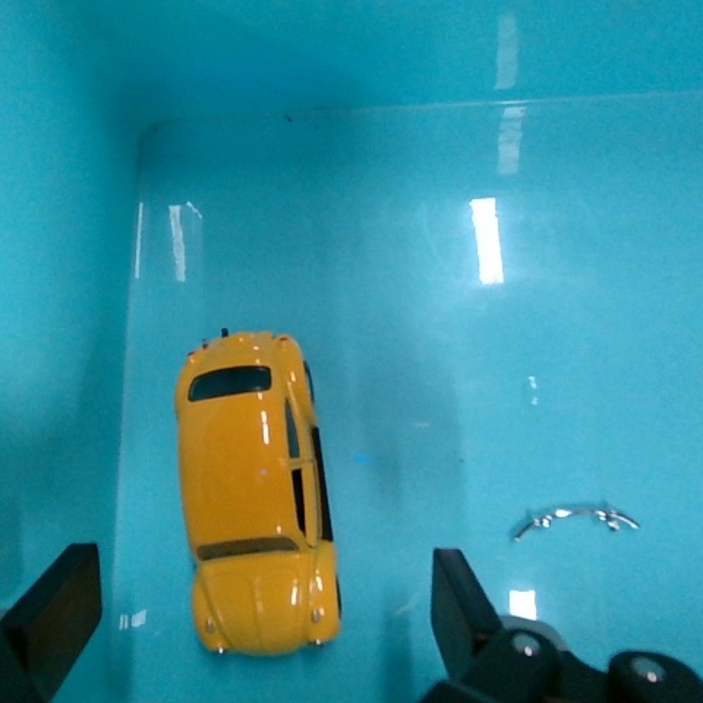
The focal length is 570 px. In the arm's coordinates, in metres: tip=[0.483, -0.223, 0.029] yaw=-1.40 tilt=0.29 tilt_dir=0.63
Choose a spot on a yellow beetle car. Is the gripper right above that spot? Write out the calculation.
Yellow beetle car: at (254, 486)
Going straight down, the gripper lands at: (273, 557)
Gap right in the image ≈ -0.004 m
Gap up in the image ≈ 0.021 m
Image right, in the arm's axes = (cos(yaw), sin(yaw)) = (cos(-1.40), sin(-1.40)) = (0.170, -0.985)
Image up, in the arm's axes = (-sin(yaw), cos(yaw)) = (0.985, 0.170)
Move = gap right × image right + gap up × image up = -0.004 × (0.170, -0.985) + 0.021 × (0.985, 0.170) = (0.020, 0.008) m
Target = tip + move = (0.483, -0.223) + (0.020, 0.008) = (0.503, -0.215) m
Length of the move = √(0.020² + 0.008²) = 0.022 m
Lined up (within 0.02 m)? 0.022 ≥ 0.02, so no
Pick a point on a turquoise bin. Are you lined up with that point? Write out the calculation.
Turquoise bin: at (498, 208)
Going straight down, the gripper lands at: (273, 557)
Gap right in the image ≈ 0.078 m
Gap up in the image ≈ 0.116 m
Image right, in the arm's axes = (cos(yaw), sin(yaw)) = (cos(-1.40), sin(-1.40)) = (0.170, -0.985)
Image up, in the arm's axes = (-sin(yaw), cos(yaw)) = (0.985, 0.170)
Move = gap right × image right + gap up × image up = 0.078 × (0.170, -0.985) + 0.116 × (0.985, 0.170) = (0.128, -0.057) m
Target = tip + move = (0.483, -0.223) + (0.128, -0.057) = (0.611, -0.280) m
Length of the move = √(0.128² + (-0.057)²) = 0.140 m
Lined up (within 0.02 m)? 0.140 ≥ 0.02, so no
